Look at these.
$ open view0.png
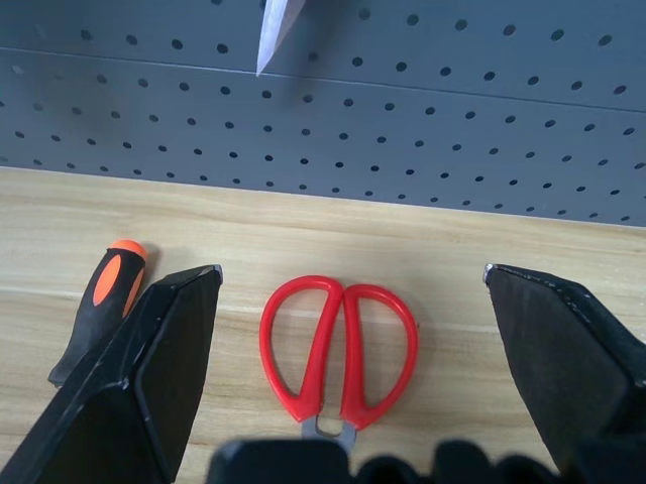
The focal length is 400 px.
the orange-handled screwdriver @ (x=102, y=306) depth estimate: 20.6 cm
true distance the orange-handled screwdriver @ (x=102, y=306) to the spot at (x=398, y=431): 16.5 cm
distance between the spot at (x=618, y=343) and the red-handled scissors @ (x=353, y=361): 15.4 cm
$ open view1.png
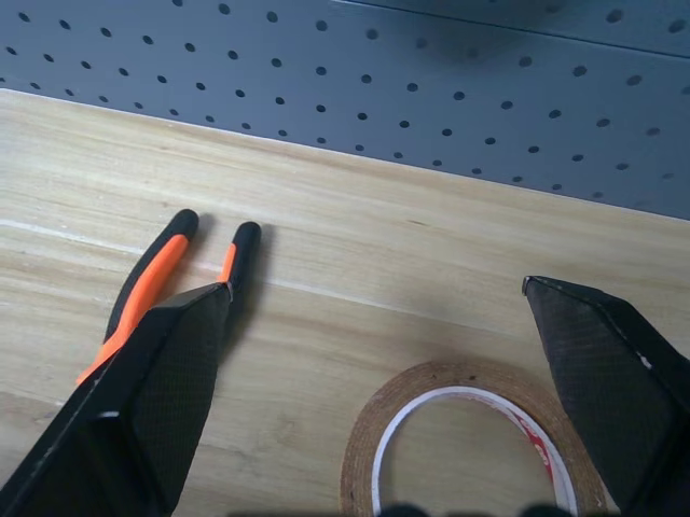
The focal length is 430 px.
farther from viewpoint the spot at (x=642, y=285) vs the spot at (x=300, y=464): the spot at (x=642, y=285)
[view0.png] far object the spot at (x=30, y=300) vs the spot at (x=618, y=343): the spot at (x=30, y=300)
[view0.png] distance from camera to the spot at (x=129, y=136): 26.2 cm
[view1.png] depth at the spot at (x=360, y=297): 21.5 cm
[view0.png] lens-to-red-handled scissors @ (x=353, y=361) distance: 20.8 cm
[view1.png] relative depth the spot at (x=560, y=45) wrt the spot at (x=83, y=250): -3.5 cm
